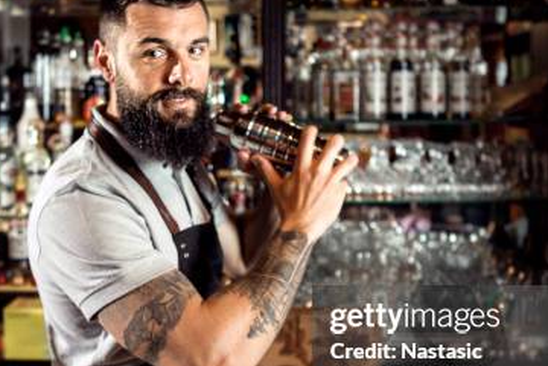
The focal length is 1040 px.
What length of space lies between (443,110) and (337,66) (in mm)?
395

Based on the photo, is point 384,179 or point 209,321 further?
point 384,179

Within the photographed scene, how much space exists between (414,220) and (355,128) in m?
0.38

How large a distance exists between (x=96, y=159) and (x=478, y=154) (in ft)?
6.89

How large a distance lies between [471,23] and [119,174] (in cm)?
227

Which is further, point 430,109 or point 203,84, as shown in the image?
point 430,109

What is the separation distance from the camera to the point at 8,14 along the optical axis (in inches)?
149

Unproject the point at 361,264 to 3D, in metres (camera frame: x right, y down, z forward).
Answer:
(0.30, 0.28, 3.51)

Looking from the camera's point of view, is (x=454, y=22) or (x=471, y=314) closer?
(x=471, y=314)

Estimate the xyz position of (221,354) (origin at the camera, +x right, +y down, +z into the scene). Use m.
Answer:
(-0.08, 0.25, 1.52)

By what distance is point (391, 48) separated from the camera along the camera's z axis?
367 cm

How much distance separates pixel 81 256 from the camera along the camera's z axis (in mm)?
1578

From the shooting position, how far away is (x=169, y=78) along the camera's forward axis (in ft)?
5.63

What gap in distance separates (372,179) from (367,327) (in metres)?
1.95

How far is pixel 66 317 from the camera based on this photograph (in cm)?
172

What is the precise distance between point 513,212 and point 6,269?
5.87 ft

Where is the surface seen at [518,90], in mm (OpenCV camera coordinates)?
(854, -321, 3687)

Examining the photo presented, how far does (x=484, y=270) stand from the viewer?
3.56 metres

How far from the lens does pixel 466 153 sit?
3.58 meters

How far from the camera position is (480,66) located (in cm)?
366

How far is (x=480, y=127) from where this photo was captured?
3.67 metres
